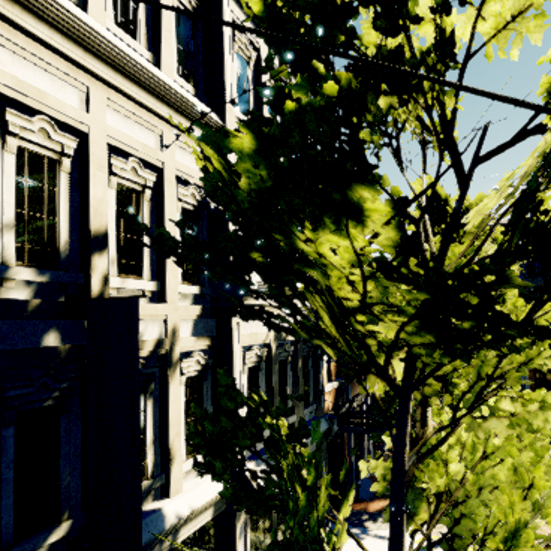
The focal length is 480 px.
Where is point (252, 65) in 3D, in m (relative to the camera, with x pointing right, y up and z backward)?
(-0.51, 4.77, -11.08)

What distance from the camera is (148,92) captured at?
299 inches

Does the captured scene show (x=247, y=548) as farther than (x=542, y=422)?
Yes

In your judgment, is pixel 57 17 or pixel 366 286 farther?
pixel 57 17

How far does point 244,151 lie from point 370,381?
170 inches

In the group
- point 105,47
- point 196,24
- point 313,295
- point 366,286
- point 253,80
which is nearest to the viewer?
point 366,286

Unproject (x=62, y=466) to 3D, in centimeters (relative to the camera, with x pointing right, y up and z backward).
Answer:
(-255, -230, -578)

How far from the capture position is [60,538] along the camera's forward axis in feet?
18.6

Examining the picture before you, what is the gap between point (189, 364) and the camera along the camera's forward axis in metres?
8.24

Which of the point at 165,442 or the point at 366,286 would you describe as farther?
the point at 165,442

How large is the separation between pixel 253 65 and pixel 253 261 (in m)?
8.21

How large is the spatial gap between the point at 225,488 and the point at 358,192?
5.08 metres

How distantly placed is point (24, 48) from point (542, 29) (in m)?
5.52

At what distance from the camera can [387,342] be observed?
6.93 metres

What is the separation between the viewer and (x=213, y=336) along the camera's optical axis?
8903 millimetres

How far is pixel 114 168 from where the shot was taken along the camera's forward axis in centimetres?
695

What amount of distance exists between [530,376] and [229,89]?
37.9m

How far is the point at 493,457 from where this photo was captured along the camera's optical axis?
22.1 ft

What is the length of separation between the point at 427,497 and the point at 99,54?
7.70 metres

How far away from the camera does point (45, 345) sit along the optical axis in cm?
560

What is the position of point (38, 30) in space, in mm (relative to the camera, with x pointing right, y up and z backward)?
(-2745, 2833, -5746)

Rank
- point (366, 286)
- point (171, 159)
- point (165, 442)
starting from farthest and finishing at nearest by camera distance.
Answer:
point (171, 159) → point (165, 442) → point (366, 286)

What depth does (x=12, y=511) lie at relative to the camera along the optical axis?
16.9 feet
